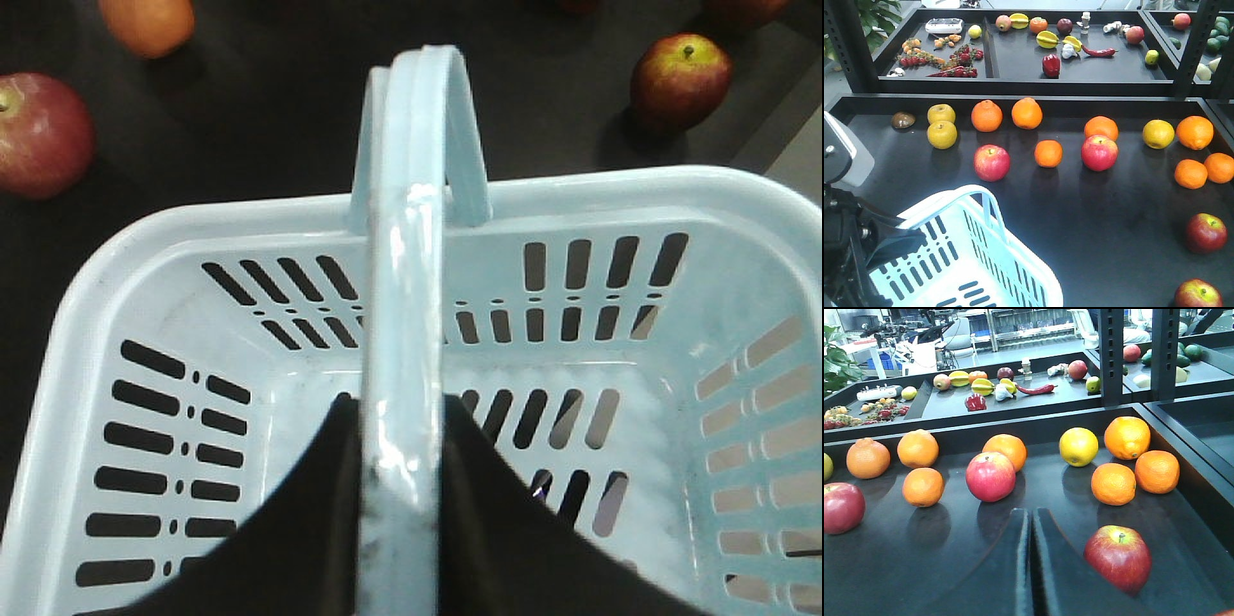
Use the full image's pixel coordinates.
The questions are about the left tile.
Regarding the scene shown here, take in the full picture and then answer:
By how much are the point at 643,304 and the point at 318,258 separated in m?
0.144

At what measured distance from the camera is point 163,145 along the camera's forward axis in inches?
21.70

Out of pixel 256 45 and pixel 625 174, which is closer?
pixel 625 174

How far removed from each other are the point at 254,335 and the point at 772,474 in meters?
0.239

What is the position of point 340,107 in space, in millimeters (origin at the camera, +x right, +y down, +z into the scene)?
(-54, -159, 565)

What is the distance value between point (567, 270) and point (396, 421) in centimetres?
17.0

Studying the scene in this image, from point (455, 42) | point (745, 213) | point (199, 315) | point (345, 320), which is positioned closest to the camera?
point (745, 213)

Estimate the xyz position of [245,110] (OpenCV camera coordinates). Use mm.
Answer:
(-139, -157, 565)

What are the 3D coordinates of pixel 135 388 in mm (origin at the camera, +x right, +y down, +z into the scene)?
(-112, 43, 269)

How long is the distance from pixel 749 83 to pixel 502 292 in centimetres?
45.1

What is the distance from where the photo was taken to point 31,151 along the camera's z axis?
0.470 m

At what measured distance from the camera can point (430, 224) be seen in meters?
0.114

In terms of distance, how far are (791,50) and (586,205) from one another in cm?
51.7

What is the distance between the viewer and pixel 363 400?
0.105 m

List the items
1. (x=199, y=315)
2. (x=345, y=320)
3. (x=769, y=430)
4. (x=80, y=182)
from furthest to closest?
1. (x=80, y=182)
2. (x=345, y=320)
3. (x=199, y=315)
4. (x=769, y=430)

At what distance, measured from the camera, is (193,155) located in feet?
1.793

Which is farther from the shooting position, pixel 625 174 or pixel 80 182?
pixel 80 182

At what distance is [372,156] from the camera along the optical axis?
0.401 ft

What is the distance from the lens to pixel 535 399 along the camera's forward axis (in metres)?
0.339

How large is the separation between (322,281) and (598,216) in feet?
0.391

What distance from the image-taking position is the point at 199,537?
0.299 metres

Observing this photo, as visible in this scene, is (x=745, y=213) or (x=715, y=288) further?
(x=715, y=288)

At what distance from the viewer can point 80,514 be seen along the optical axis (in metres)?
0.225
